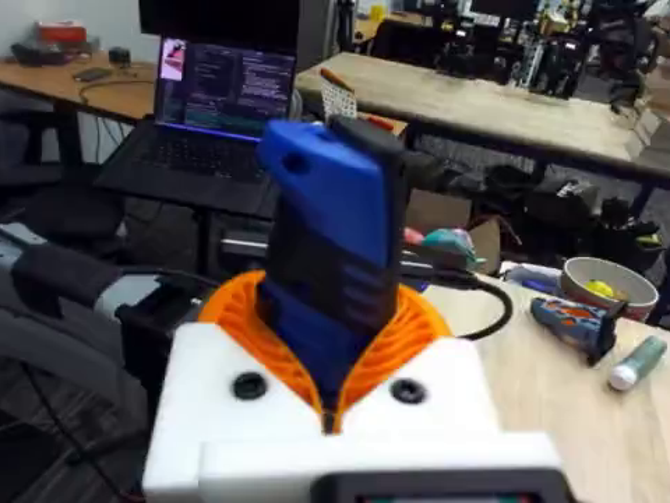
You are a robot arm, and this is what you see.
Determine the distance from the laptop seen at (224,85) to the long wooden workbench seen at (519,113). 1.57 metres
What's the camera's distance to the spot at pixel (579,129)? 2.13 metres
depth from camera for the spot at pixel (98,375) 0.41 metres
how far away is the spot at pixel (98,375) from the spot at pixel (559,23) 4.63 metres
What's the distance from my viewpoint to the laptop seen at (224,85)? 1.08 metres
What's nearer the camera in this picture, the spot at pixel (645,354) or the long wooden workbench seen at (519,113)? the spot at pixel (645,354)
